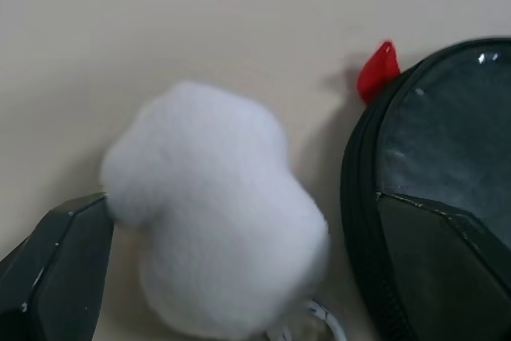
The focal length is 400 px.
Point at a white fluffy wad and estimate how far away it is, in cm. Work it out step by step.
Pixel: (198, 175)
Edges: (160, 97), (267, 327)
Apparent span = sqrt((267 - 160)^2 + (327 - 97)^2) = 254 px
Real span ≈ 6.0 cm
Distance from the camera = focal length * real span / apparent span = 400 * 6.0 / 254 = 9.4 cm
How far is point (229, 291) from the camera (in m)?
0.086
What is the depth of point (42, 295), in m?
0.061
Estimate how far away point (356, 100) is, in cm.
16.6
